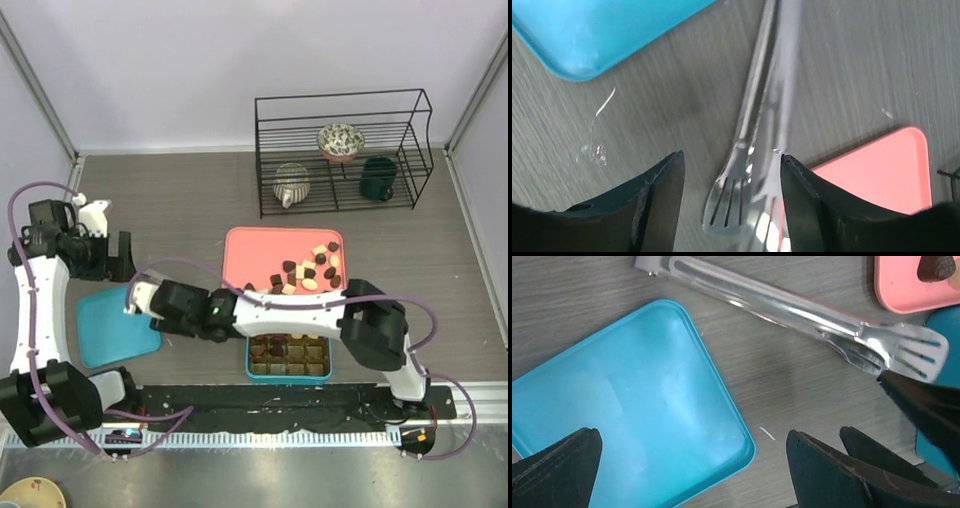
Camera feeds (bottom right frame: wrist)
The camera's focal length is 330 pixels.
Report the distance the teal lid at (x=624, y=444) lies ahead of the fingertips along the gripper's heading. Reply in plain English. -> The axial distance from the jaws to the teal lid at (x=624, y=444) is 3.1 inches.
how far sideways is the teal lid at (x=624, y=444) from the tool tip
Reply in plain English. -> The TCP must translate sideways to align with the teal lid at (x=624, y=444), by 2.6 inches to the left.
